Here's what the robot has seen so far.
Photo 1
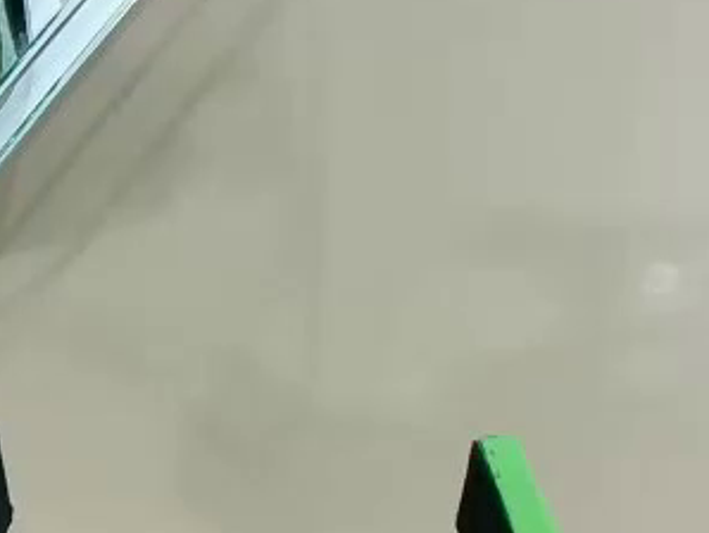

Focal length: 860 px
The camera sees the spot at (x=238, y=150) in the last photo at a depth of 27 centimetres.
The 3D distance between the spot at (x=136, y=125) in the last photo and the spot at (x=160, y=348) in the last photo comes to 7 centimetres.
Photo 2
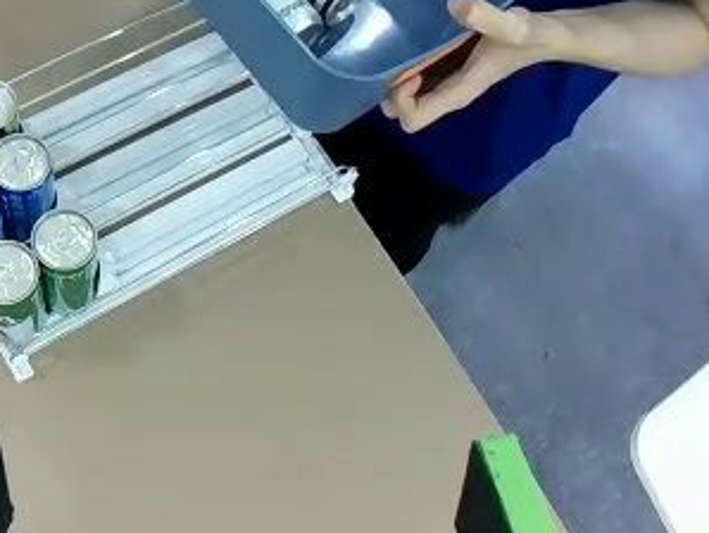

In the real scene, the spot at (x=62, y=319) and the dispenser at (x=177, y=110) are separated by 25 centimetres, point to point.
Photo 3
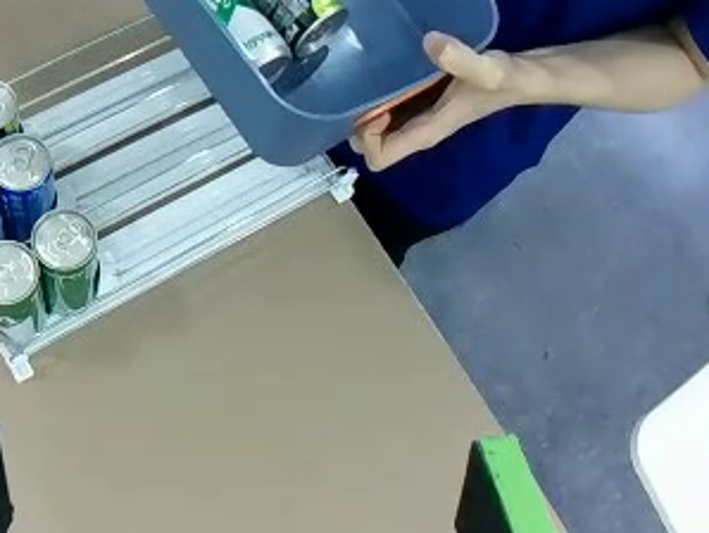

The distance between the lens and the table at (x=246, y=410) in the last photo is 77 centimetres.
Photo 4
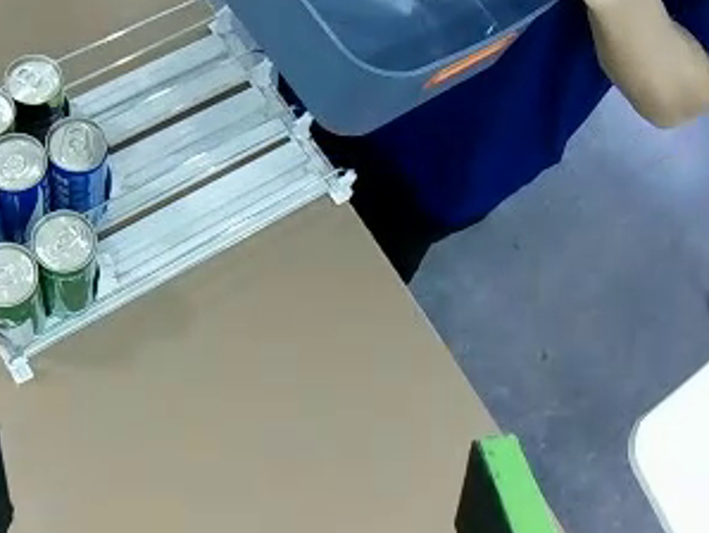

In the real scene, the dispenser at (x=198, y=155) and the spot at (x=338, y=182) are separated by 14 centimetres, point to point.
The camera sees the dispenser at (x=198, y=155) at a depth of 84 centimetres.
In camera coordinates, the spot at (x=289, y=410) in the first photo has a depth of 27 centimetres.
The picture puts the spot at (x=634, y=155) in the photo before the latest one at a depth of 217 centimetres.
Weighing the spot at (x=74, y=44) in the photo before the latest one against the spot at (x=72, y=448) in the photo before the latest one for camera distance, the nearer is the spot at (x=72, y=448) in the photo before the latest one.
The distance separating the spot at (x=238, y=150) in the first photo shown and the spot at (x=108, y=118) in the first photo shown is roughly 4 centimetres.
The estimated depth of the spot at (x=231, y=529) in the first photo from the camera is 26 centimetres.
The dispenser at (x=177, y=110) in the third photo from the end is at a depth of 85 centimetres.
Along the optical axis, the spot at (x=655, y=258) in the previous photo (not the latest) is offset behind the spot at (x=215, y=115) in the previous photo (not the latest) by 122 centimetres.
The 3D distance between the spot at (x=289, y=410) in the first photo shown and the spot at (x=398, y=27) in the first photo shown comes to 13 centimetres.
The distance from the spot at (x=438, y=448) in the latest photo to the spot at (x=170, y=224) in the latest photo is 33 centimetres.
